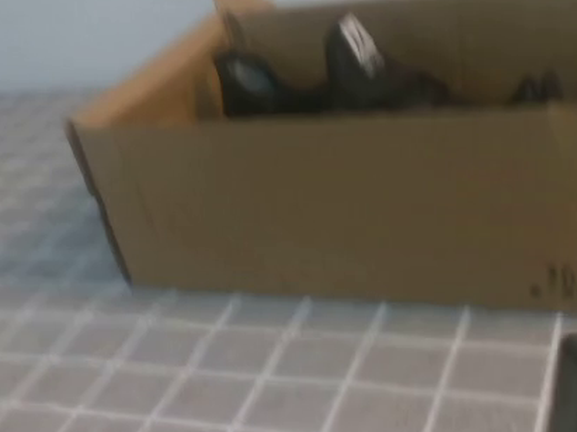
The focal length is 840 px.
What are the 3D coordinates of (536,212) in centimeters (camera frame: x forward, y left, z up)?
(41.8, -12.3, 0.2)

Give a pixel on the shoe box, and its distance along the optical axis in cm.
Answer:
(383, 212), 45.3 cm

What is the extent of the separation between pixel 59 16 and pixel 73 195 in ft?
1.016

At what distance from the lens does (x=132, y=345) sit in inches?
19.81

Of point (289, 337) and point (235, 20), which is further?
point (235, 20)

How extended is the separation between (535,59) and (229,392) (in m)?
0.312

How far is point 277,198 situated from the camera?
47.5cm

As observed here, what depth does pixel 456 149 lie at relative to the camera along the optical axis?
1.359ft

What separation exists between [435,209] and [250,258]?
4.94 inches

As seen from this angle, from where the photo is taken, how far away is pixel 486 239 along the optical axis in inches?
17.23

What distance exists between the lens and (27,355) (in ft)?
1.701

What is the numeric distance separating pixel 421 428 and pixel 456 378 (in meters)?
0.039

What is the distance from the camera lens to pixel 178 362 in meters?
0.480

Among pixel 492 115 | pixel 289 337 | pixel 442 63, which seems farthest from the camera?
pixel 442 63

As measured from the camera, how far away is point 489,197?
0.423 m

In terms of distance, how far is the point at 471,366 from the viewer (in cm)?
42.6

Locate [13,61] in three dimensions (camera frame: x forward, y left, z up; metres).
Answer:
(0.996, 0.321, 0.181)

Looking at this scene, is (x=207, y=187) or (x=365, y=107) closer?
(x=207, y=187)
